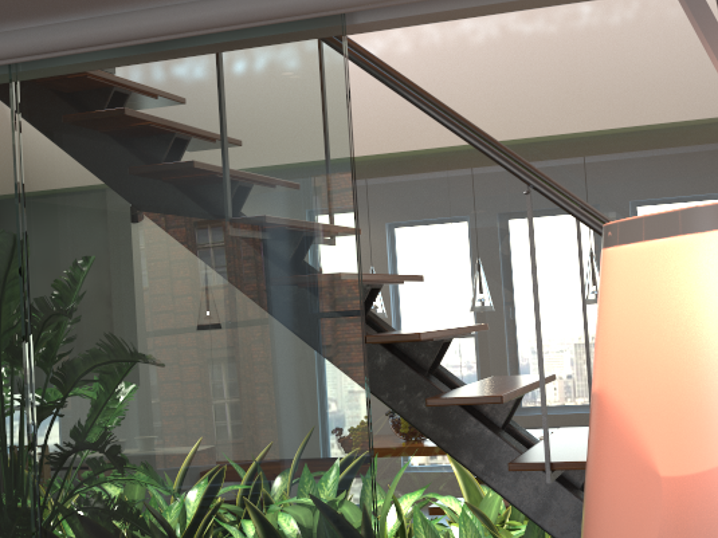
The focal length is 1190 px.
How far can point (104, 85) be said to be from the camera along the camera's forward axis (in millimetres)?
3014

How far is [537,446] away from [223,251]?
3.34ft

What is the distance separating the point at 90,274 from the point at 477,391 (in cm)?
104

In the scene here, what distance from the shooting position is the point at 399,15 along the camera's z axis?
283 centimetres

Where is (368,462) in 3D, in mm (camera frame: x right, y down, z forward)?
(22, 448, 2771)

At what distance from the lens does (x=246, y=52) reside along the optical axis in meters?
2.89

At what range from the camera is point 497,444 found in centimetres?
318

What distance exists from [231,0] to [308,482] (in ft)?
3.77

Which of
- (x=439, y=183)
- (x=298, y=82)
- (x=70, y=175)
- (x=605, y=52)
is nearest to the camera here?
(x=298, y=82)

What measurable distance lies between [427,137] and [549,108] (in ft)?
1.78

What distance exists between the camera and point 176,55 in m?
2.95

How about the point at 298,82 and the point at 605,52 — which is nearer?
the point at 298,82

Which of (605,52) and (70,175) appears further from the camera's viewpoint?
(605,52)

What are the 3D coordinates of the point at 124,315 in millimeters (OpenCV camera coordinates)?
(-586, 117, 2984)

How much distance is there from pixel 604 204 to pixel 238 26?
2.58 m

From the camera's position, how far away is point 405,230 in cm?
533

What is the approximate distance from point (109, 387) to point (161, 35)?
881 mm

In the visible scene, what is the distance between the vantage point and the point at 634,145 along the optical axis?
16.4 ft

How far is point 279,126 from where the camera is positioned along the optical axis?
2.85 metres

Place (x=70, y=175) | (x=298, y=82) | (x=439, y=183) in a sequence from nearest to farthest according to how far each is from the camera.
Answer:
1. (x=298, y=82)
2. (x=70, y=175)
3. (x=439, y=183)

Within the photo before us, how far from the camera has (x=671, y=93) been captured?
15.8 ft

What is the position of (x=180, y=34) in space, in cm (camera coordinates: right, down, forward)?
(-44, -57, 291)

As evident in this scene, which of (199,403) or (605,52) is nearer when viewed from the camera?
(199,403)
